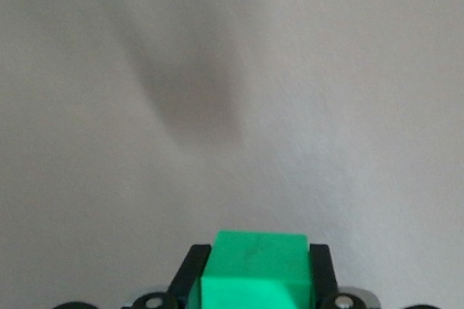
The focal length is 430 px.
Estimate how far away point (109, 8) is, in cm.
20.7
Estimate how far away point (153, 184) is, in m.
0.238
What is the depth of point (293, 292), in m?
0.126
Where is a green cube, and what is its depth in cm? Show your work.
Pixel: (256, 301)
Endpoints: (201, 300), (313, 305)
Size in the image = √((313 - 201)² + (305 - 300)²) = 112 px
True size ≈ 3.3 cm
Depth = focal length · true size / size in the image = 430 · 3.3 / 112 = 12.7 cm
